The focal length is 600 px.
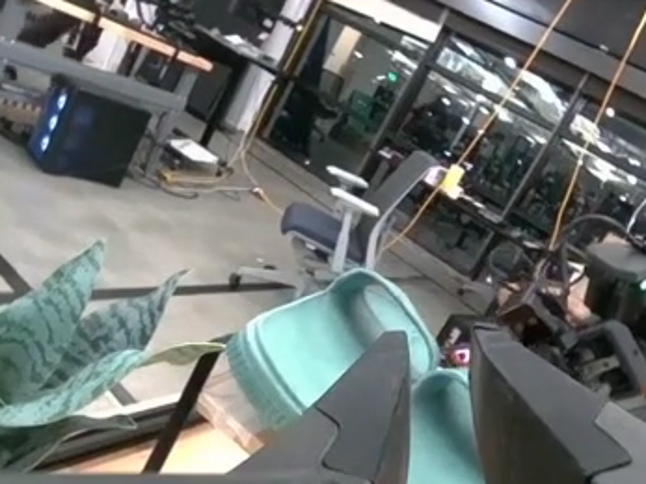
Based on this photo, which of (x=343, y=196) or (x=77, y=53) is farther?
(x=77, y=53)

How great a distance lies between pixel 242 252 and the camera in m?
3.69

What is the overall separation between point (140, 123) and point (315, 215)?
3.982 feet

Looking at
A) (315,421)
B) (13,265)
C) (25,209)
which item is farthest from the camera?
(25,209)

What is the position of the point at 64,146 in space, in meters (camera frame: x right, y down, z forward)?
(-1.378, -0.514, 3.378)

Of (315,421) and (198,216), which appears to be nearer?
(315,421)

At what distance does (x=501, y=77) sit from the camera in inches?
190.31

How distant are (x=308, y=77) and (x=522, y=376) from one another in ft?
18.21

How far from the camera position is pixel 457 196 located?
4872 millimetres

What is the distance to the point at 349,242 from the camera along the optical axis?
9.766 feet

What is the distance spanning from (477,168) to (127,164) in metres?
2.74

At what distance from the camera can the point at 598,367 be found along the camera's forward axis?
49.4 cm

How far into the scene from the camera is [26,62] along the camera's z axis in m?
3.25

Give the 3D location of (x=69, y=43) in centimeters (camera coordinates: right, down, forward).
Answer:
(-141.4, -111.7, 354.2)

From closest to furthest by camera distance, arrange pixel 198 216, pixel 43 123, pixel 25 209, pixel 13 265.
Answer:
pixel 13 265, pixel 25 209, pixel 43 123, pixel 198 216

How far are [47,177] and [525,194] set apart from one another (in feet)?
11.32

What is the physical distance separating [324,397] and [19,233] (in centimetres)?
286.1

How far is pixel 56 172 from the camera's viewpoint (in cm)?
340.9

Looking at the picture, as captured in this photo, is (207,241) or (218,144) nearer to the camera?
(207,241)

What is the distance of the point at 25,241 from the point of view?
2610mm

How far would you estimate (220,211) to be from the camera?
417.4 centimetres

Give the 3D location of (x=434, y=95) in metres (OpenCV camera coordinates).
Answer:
(0.946, -1.227, 5.015)

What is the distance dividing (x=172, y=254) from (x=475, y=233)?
8.901ft
